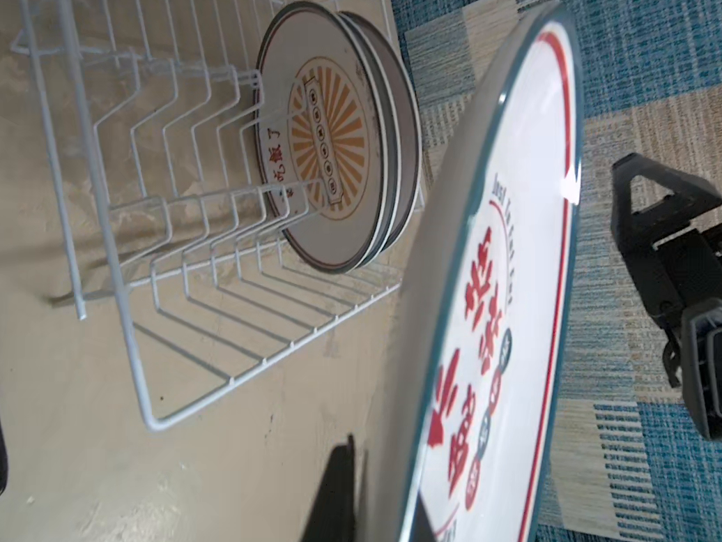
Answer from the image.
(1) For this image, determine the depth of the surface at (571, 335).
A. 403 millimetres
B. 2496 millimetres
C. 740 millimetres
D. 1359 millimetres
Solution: C. 740 millimetres
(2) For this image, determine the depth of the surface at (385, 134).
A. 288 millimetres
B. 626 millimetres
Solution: A. 288 millimetres
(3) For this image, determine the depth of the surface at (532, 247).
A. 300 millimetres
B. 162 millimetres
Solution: B. 162 millimetres
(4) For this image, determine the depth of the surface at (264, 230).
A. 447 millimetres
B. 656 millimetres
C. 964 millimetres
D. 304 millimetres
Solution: A. 447 millimetres
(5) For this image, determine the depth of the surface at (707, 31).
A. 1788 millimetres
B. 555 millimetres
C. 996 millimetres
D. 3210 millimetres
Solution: B. 555 millimetres
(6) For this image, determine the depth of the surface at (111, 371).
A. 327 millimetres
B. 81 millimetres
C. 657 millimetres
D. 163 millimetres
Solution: A. 327 millimetres
